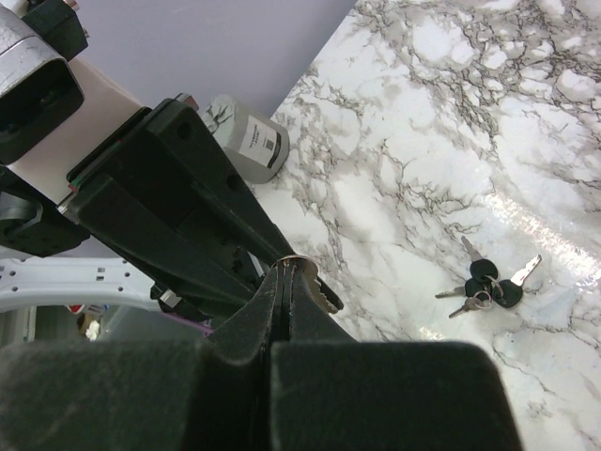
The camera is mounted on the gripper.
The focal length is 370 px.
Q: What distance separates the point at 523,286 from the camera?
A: 31.8 centimetres.
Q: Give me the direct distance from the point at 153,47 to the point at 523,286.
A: 57.4 centimetres.
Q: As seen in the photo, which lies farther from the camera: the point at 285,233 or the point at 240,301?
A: The point at 285,233.
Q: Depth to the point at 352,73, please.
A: 54.8 centimetres.
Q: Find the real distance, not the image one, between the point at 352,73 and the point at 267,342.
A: 54.2 centimetres.
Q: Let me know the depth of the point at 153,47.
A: 54.8 centimetres.
